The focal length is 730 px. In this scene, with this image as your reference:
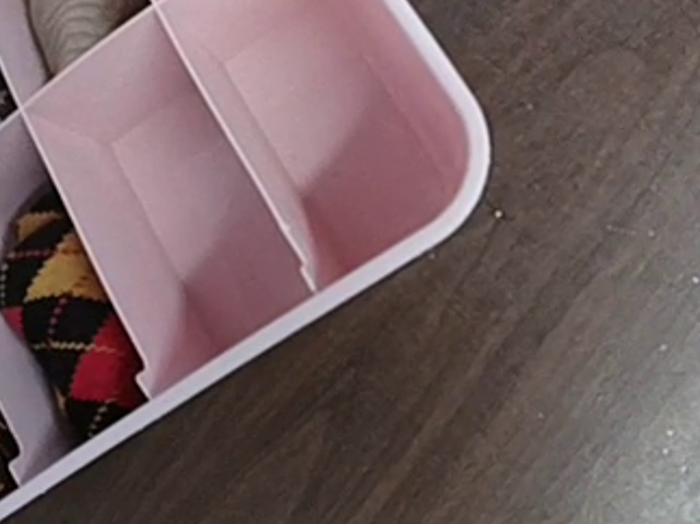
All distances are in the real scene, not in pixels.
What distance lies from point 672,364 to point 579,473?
55 mm

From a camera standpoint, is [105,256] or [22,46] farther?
[22,46]

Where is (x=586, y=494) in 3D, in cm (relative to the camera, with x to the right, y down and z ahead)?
(9.0, 8.8, 25.8)

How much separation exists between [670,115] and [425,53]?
123 millimetres

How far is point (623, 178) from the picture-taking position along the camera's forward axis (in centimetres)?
26.3

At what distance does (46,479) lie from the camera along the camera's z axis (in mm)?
206

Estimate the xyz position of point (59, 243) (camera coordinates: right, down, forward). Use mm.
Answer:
(-101, -7, 242)

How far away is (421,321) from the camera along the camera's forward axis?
273 mm

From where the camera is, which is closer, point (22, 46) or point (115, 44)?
point (115, 44)

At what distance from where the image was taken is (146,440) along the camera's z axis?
29.1cm

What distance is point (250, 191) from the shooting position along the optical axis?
28.3 cm

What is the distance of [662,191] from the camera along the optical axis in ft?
0.852

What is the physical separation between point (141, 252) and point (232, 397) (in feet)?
0.224

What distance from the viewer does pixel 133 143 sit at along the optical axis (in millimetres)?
292

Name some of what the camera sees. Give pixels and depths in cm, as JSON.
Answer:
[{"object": "tray", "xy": [469, 180], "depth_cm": 18.9}]

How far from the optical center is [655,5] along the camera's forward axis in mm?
264

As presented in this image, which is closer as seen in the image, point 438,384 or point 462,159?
point 462,159

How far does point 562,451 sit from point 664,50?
16.2 centimetres
